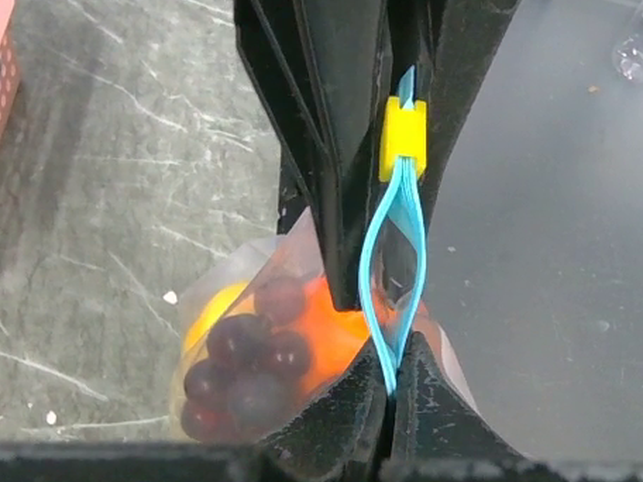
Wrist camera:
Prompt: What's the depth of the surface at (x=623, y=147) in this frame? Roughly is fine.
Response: 623 mm

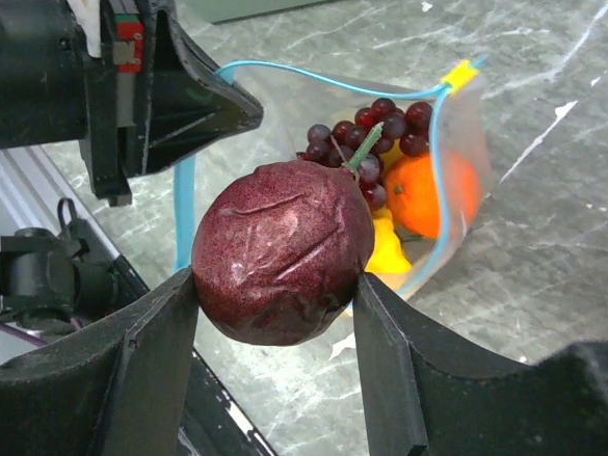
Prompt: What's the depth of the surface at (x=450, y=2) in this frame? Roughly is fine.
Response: 468 mm

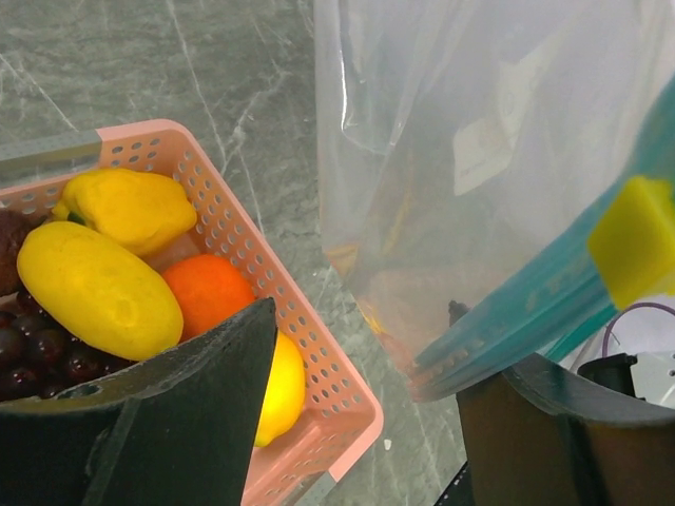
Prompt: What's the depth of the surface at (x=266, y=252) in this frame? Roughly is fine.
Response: 360 mm

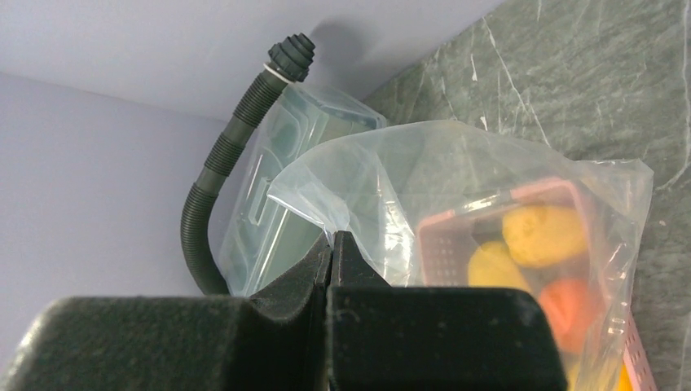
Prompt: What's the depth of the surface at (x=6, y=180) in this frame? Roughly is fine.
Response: 571 mm

